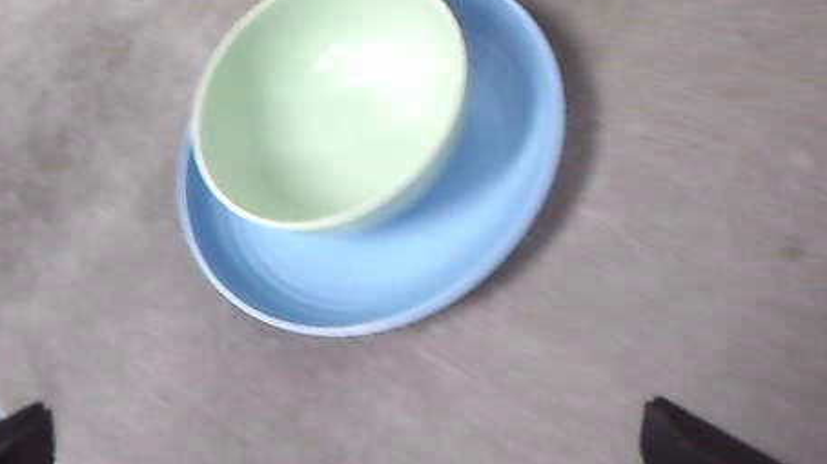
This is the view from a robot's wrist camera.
> L/R offset to the green bowl at (x=326, y=115) from the tips? Roughly is fine.
It's 11 millimeters left.
> What depth does the camera see the green bowl at (x=326, y=115) at? Roughly is fine.
429 millimeters.
> Question for the scene: gripper goes 500 millimeters ahead in its facing direction — is the blue plate at (x=343, y=282) still beyond it?
nope
